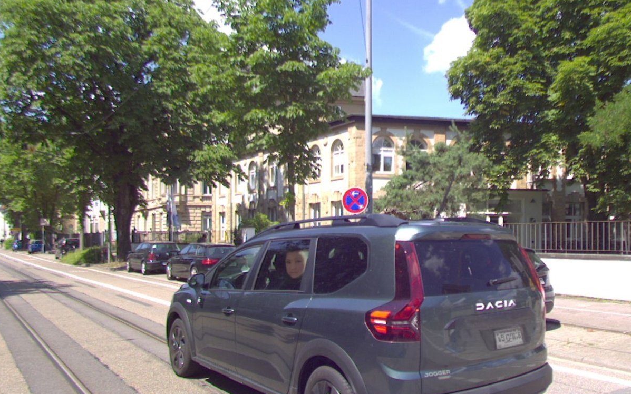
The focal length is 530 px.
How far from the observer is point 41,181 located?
53.2m

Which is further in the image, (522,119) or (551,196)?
(551,196)

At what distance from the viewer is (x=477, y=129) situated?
2398 cm

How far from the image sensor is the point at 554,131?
20.5 metres

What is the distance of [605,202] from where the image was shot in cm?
1859

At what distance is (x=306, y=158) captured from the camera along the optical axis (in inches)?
572

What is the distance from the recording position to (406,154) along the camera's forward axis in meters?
23.8

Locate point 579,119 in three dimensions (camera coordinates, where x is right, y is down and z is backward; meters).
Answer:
(10.02, -2.90, -19.20)

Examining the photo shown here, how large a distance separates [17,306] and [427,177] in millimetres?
15974

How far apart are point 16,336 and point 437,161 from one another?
18.3 m

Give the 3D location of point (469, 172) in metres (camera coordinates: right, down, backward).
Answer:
(6.47, -1.01, -21.50)

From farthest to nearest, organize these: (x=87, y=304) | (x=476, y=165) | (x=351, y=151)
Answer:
(x=351, y=151) → (x=476, y=165) → (x=87, y=304)

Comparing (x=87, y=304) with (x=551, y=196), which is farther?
(x=551, y=196)

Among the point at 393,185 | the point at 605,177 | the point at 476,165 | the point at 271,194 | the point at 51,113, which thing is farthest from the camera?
the point at 271,194

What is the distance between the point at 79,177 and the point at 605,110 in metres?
33.9

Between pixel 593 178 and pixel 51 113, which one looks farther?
pixel 51 113

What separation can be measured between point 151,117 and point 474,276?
24.8 metres

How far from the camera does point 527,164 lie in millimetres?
21301

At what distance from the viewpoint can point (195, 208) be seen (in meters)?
54.8

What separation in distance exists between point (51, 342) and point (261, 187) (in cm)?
3043

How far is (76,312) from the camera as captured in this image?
11.2 m

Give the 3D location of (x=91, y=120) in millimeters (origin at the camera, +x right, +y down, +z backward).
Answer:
(-11220, -3718, -28534)

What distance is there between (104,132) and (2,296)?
14.8 meters
